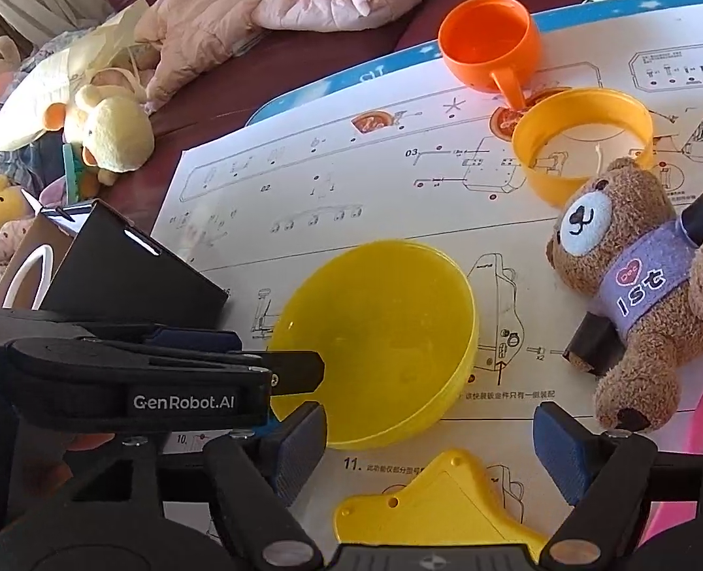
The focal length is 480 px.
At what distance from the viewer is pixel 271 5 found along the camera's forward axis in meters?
0.65

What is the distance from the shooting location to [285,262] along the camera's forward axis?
0.33m

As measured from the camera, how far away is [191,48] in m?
0.68

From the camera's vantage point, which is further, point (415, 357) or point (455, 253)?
point (455, 253)

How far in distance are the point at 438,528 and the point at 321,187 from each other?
0.26 m

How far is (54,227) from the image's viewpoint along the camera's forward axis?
41.4 cm

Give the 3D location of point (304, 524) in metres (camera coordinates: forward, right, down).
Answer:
(0.225, -0.027, 0.119)

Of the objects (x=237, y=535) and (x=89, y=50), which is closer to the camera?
(x=237, y=535)

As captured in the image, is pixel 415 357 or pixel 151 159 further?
pixel 151 159

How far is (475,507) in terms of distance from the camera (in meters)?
0.16

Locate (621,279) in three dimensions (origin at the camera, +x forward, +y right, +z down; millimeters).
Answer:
(167, 103, -3)

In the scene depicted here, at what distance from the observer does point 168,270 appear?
294 mm

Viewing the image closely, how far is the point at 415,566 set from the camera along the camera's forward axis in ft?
0.17

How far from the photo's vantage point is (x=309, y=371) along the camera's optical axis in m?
0.20

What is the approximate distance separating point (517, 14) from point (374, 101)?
0.463 ft

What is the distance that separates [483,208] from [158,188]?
429 mm

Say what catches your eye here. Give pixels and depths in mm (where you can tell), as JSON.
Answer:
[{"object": "yellow bowl", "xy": [381, 340], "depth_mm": 223}, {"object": "yellow ring", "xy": [584, 140]}, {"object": "purple shirt", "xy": [649, 289], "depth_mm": 154}, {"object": "orange cup", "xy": [486, 42], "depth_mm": 306}]

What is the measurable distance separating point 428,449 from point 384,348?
51 millimetres
